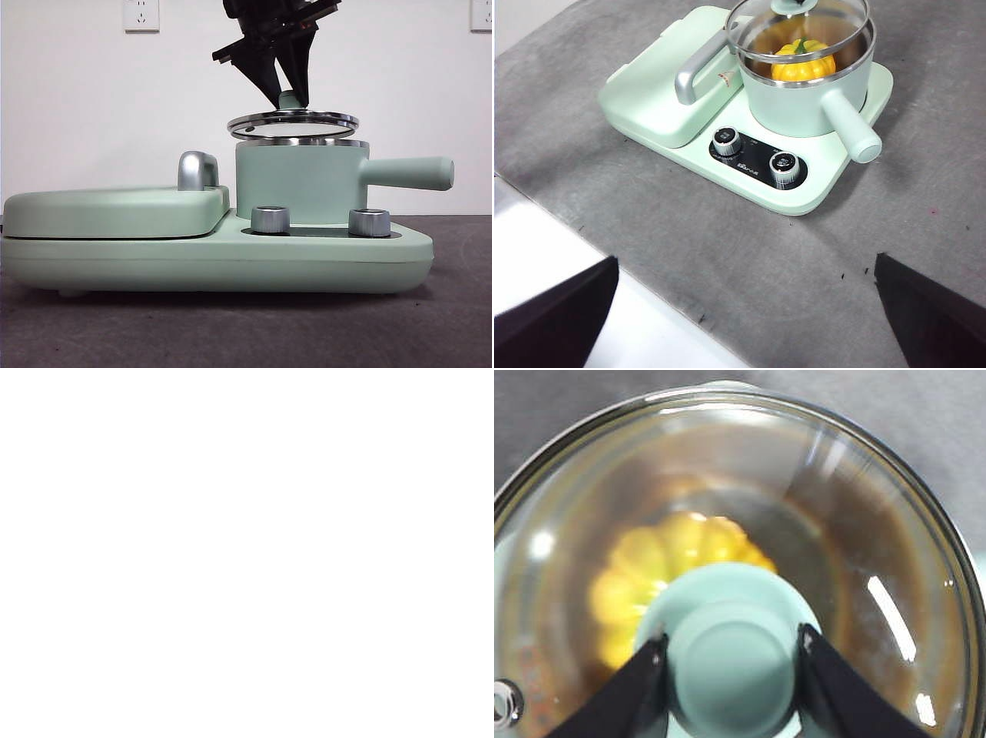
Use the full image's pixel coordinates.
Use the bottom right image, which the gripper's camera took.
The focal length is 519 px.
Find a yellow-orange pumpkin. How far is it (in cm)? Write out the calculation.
Pixel: (657, 567)
Edges: (592, 617), (740, 528)
Apparent size = √((740 - 592)² + (617 - 528)²) = 173 px
Real size ≈ 5.4 cm
Depth = focal length × real size / apparent size = 519 × 5.4 / 173 = 16.2 cm
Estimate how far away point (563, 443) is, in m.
0.152
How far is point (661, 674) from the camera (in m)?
0.106
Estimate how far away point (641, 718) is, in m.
0.092
